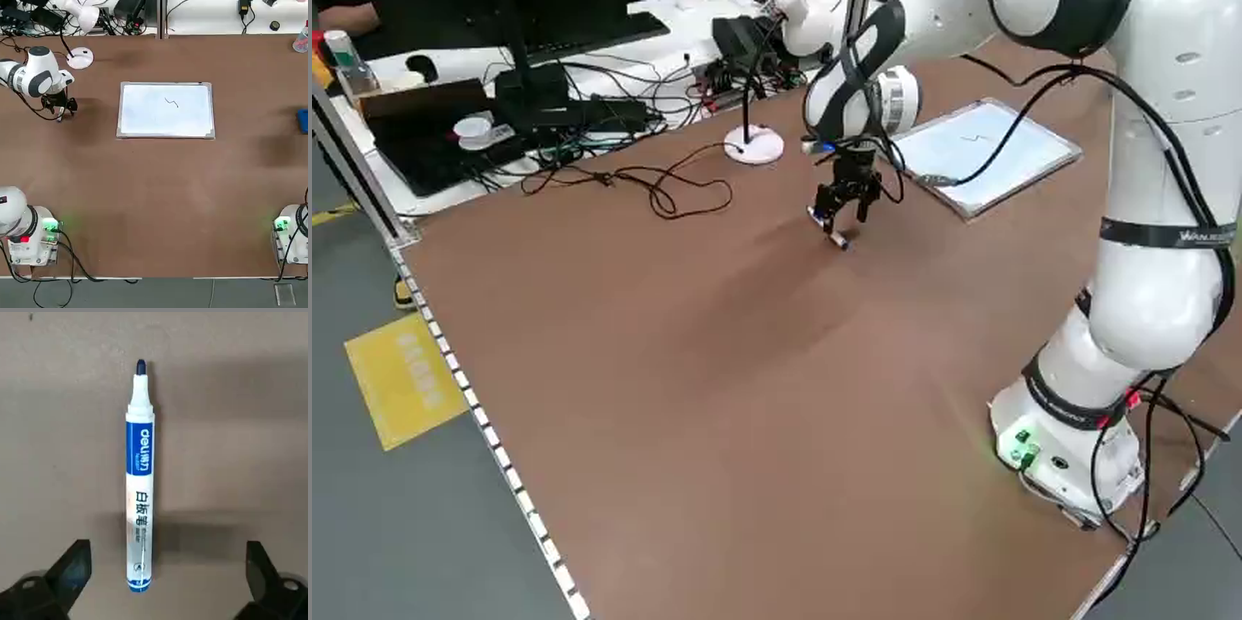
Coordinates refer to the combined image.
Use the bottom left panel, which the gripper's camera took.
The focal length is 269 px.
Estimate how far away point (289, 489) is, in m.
0.148
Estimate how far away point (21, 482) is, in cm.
16.7
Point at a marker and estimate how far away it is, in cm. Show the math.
Position in the image: (138, 481)
Opposite edges: (140, 359), (140, 591)
Size in pixels = 591 - 359 = 232 px
Actual size ≈ 13.5 cm
Distance = focal length · actual size / size in pixels = 269 · 13.5 / 232 = 15.7 cm
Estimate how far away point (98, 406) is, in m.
0.147
